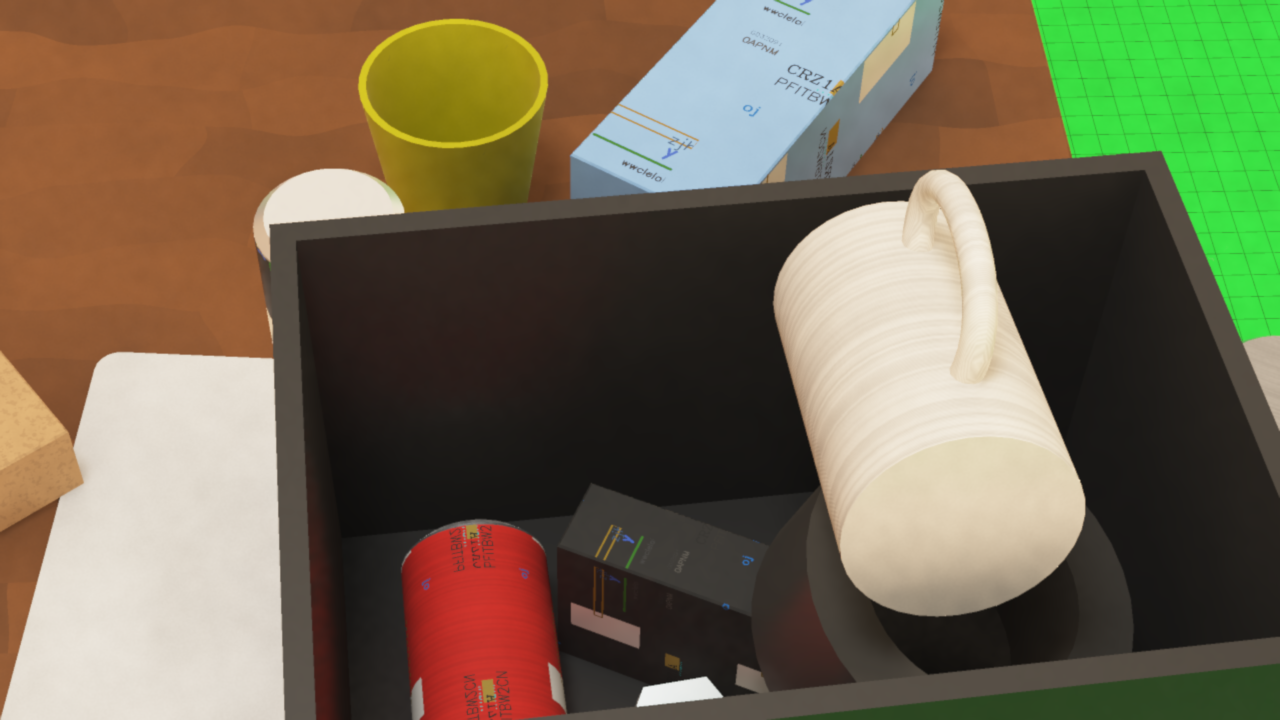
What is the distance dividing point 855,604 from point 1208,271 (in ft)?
0.517

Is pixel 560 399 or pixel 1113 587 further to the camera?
pixel 560 399

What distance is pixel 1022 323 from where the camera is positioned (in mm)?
751

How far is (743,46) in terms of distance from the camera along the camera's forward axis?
0.884 metres

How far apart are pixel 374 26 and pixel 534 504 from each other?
30.3 cm

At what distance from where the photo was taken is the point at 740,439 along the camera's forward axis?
78.2 centimetres

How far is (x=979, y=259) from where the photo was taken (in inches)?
23.01

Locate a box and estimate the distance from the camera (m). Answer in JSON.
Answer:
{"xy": [658, 594], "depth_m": 0.709}

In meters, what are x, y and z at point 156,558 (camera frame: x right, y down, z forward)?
(-0.185, 0.076, 0.791)

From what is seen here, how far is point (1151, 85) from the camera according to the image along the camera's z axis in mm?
2110

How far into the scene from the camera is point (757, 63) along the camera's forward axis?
2.877 ft

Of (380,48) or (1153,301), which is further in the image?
(380,48)

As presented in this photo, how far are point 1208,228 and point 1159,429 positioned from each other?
1338 millimetres

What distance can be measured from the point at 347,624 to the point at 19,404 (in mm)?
154

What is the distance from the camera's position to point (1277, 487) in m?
0.612

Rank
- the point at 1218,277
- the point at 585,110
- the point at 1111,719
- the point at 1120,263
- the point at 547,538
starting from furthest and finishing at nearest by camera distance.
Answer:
the point at 1218,277 > the point at 585,110 > the point at 547,538 > the point at 1120,263 > the point at 1111,719

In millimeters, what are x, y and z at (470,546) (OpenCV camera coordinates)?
(-60, 66, 730)

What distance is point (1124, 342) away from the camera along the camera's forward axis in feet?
2.403
